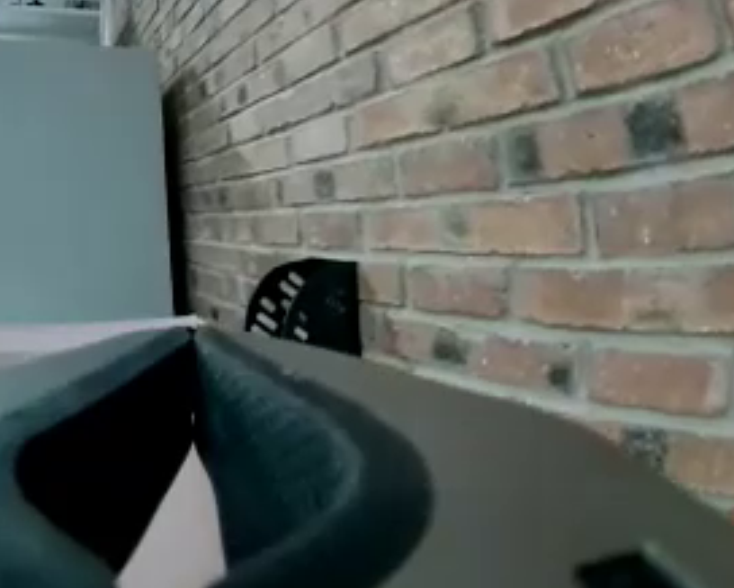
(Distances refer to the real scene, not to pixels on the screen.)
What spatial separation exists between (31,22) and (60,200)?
88.8cm

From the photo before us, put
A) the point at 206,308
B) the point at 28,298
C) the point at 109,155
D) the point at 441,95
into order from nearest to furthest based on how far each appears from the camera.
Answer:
the point at 441,95, the point at 28,298, the point at 109,155, the point at 206,308

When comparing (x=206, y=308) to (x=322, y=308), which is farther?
(x=206, y=308)

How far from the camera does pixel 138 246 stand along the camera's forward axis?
29.04 inches

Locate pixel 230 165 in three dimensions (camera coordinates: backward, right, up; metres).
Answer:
(-0.681, -0.235, 0.221)

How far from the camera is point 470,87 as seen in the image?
355mm

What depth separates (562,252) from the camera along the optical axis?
34.8 centimetres

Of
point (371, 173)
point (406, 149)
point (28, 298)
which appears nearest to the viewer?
point (406, 149)

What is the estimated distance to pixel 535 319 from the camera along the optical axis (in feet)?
1.24

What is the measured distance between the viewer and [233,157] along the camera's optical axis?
66.7cm

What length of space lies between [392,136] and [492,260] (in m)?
0.16

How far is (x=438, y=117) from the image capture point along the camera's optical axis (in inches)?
15.22

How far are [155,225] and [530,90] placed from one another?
0.71 metres

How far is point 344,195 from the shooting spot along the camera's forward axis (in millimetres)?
502

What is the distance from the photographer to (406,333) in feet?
1.59

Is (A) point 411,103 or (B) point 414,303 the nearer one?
(A) point 411,103

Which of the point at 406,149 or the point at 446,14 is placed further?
the point at 406,149

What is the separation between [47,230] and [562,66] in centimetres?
80.2

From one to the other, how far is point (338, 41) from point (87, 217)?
0.58m

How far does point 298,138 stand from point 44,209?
0.50m

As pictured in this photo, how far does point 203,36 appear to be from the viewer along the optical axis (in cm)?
65.5

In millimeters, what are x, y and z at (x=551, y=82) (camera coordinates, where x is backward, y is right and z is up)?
(-308, 157, 151)

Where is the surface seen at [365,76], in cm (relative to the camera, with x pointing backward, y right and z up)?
(-42.8, 1.2, 23.7)
